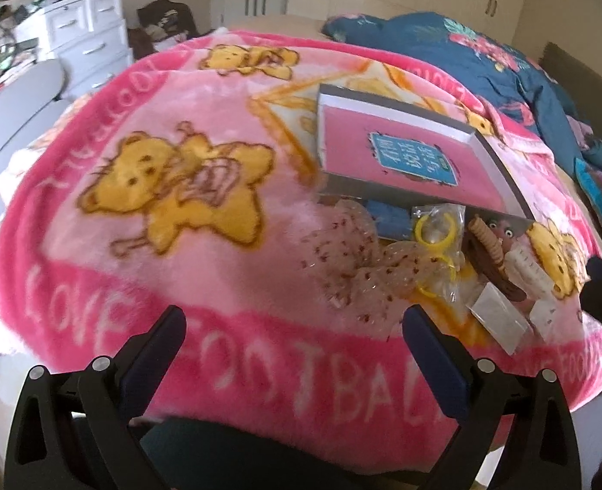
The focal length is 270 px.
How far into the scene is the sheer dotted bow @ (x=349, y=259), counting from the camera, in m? 0.195 meters
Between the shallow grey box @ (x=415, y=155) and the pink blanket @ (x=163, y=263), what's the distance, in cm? 33.8 centimeters
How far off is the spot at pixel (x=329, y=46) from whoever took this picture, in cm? 55.9 centimeters
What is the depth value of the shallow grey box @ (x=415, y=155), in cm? 33.5 centimeters
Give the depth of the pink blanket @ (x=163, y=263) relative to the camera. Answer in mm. 200 millimeters
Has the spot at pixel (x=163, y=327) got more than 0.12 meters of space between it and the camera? no
